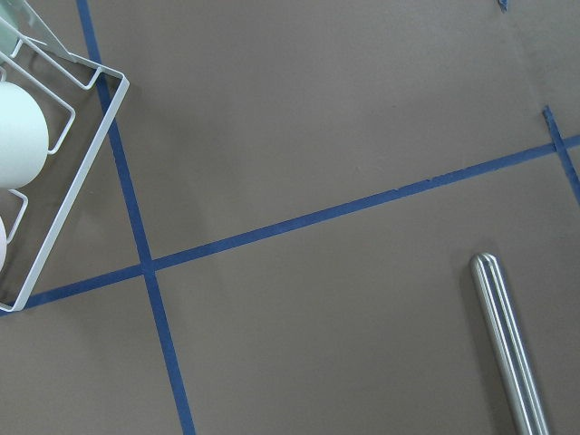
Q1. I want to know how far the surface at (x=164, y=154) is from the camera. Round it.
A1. 39 cm

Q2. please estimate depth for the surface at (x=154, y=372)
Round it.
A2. 36 cm

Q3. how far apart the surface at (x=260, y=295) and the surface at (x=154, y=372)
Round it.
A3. 11 cm

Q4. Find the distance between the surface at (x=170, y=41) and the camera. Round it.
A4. 41 cm

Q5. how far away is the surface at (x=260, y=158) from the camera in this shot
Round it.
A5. 39 cm

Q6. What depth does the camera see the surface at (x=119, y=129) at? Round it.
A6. 39 cm

